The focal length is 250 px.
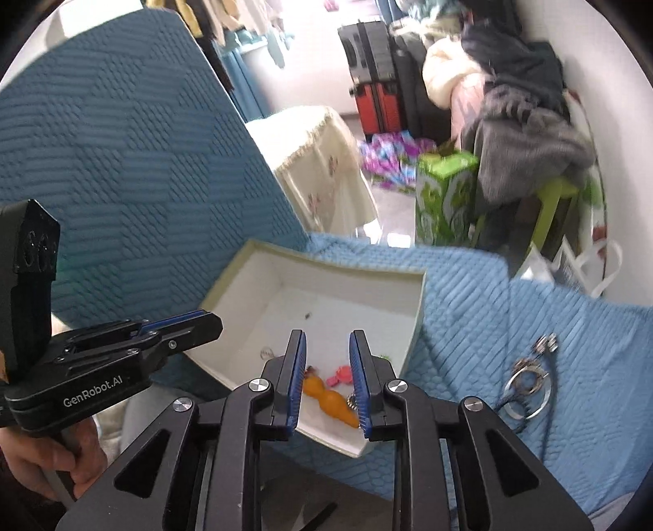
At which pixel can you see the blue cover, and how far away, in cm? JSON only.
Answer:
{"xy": [531, 310], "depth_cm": 26.0}

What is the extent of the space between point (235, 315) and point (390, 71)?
4.531 feet

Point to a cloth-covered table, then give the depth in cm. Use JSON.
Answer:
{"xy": [318, 154], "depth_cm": 55.6}

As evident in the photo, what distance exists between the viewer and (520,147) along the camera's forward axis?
1.317 ft

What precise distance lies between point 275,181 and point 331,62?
6.111ft

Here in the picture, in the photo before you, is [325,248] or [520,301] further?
[325,248]

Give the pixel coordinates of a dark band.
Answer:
(527, 380)

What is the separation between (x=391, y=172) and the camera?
1137mm

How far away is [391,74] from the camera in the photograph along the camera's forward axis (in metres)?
1.034

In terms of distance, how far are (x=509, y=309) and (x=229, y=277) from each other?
1.250ft

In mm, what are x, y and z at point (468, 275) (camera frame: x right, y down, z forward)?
(206, 14, 326)

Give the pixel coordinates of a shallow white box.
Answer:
(412, 327)

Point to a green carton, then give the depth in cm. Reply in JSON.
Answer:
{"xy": [441, 195], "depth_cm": 62.7}

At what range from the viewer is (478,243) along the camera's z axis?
0.772m

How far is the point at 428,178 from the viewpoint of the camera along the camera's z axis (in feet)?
2.078

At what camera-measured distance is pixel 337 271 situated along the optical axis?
0.929 feet

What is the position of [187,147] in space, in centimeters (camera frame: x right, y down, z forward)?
(-16.5, -14.2, 24.4)

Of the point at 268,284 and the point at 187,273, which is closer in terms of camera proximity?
the point at 187,273

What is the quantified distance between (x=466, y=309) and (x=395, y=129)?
1329mm

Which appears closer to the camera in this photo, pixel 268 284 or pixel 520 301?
pixel 520 301

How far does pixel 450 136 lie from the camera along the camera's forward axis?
1.102 metres

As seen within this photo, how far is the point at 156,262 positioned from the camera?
233mm
